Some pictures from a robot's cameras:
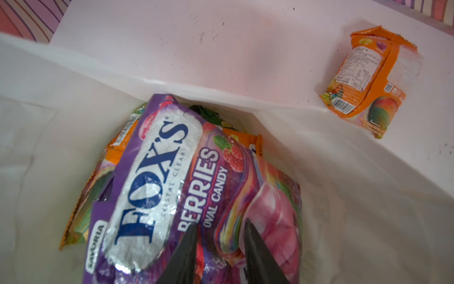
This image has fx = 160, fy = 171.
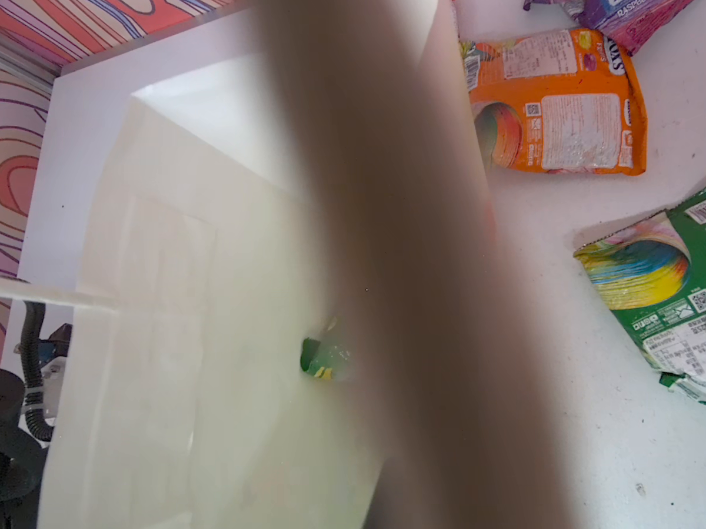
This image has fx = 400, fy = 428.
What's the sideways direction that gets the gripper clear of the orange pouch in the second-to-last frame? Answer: left
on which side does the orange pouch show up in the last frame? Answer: right
